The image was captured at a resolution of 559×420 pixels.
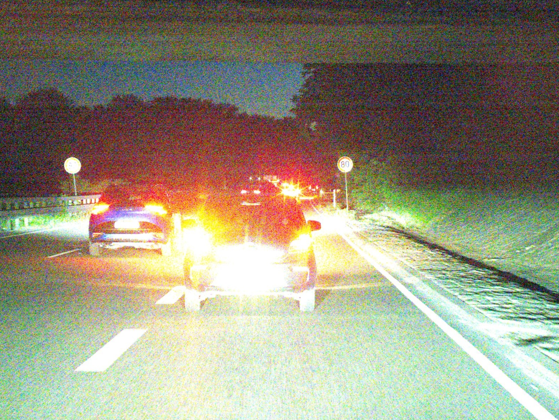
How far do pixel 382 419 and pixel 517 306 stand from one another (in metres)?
7.72

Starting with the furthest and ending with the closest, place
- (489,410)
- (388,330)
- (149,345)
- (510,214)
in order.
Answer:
(510,214), (388,330), (149,345), (489,410)

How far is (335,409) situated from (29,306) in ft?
27.1

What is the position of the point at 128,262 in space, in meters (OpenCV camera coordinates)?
(-3.21, 1.11, 25.94)

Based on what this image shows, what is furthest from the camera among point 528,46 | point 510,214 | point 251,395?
point 510,214

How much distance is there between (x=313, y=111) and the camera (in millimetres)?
78309

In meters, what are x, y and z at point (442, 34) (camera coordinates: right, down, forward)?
(4.30, -4.61, 32.18)

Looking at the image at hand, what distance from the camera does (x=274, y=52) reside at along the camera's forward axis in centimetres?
3920

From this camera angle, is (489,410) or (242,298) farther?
(242,298)

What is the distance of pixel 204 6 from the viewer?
2753 cm

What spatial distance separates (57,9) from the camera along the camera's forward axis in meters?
27.1

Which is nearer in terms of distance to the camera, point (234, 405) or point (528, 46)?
point (234, 405)

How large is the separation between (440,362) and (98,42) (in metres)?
25.4

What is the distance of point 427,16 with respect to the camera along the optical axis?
29022 millimetres

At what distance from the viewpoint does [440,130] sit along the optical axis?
7012 cm

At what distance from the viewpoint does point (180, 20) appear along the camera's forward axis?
28.0 meters

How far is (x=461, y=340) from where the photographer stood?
41.5 feet

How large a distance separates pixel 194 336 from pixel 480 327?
326 centimetres

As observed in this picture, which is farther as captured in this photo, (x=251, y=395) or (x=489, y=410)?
(x=251, y=395)

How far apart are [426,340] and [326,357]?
1769 millimetres

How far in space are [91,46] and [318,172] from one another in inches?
918

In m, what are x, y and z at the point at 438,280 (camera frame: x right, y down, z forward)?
(2.60, 1.15, 19.99)

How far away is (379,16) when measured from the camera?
2871 cm
